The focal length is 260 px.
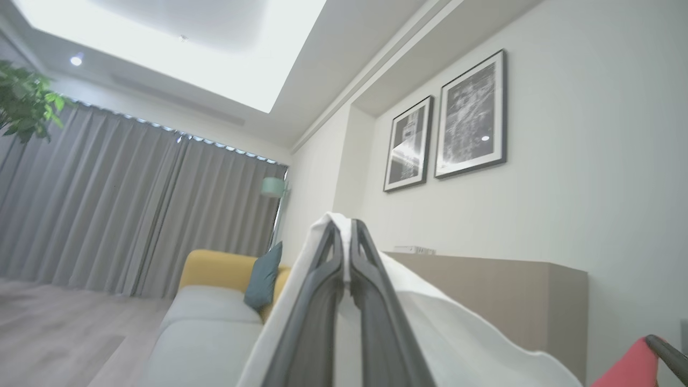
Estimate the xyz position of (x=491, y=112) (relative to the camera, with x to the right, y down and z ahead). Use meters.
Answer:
(0.730, -0.466, 1.295)

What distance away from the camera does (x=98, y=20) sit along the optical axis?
221.5 cm

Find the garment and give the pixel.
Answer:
(456, 327)

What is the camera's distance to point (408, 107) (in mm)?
2011

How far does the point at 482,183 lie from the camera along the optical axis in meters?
1.272

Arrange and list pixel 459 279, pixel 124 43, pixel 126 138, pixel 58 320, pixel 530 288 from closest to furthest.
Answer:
pixel 530 288 → pixel 459 279 → pixel 58 320 → pixel 124 43 → pixel 126 138

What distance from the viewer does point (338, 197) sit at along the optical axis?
2.149 meters

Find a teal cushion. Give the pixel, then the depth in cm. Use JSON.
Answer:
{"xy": [262, 276], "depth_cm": 189.0}

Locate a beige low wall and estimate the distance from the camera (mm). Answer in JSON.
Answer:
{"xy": [500, 301], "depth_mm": 806}

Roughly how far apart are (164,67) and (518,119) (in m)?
3.266

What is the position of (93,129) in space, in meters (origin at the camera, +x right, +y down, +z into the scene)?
(-2.951, -0.896, 2.955)

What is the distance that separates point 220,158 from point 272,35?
1997 mm

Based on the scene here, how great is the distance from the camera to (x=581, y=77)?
990 millimetres

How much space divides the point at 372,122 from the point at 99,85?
3.327 meters

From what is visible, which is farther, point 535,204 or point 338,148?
point 338,148

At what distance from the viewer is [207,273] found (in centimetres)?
257.4

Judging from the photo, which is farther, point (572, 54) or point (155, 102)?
point (155, 102)

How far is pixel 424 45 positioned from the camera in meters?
1.646

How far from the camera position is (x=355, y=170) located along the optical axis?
226.2 centimetres

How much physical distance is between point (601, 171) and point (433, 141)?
89.6 cm
